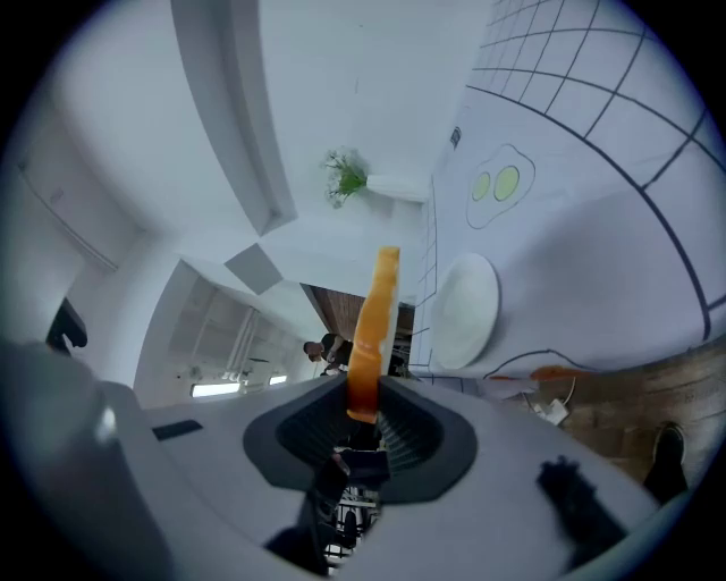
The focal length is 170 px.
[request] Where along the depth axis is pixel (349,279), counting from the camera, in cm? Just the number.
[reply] 92.2
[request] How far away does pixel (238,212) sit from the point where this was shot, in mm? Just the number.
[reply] 624
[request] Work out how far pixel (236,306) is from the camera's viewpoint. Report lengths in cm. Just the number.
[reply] 262.6
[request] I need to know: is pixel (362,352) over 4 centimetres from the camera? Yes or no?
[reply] Yes
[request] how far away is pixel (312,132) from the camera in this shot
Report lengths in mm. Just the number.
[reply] 443
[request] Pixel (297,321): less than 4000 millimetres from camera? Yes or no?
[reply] Yes
